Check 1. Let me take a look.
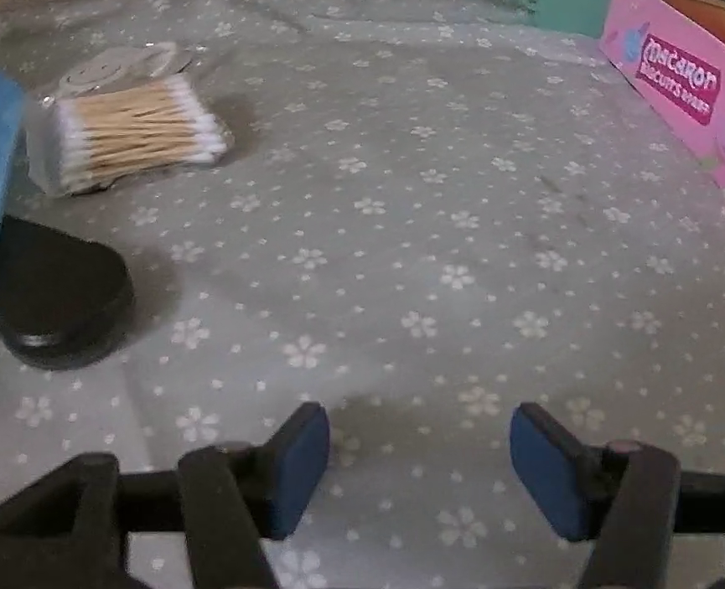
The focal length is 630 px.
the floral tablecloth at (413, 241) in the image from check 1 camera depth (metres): 0.22
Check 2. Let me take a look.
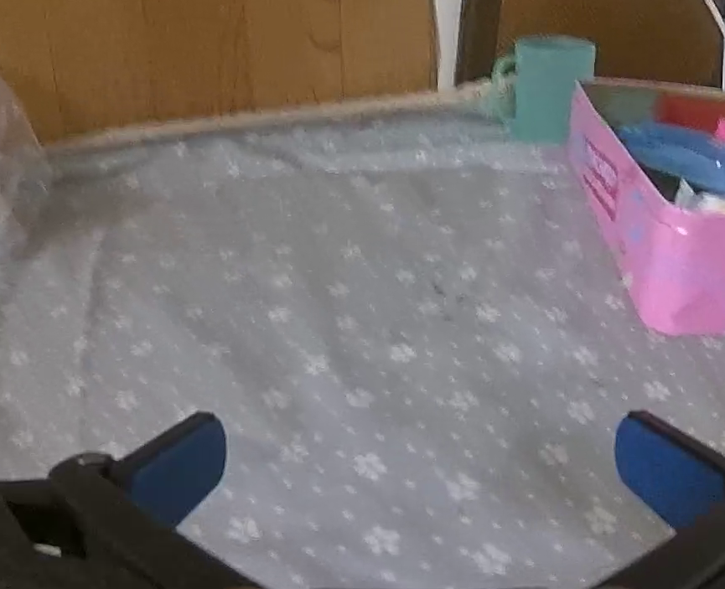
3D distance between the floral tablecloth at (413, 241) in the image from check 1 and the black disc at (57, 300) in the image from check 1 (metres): 0.12
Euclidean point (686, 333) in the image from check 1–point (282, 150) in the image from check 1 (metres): 0.18
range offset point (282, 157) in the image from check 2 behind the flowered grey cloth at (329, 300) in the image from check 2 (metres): 0.21
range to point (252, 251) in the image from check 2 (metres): 0.39
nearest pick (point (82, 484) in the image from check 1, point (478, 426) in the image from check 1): point (82, 484) in the image from check 1
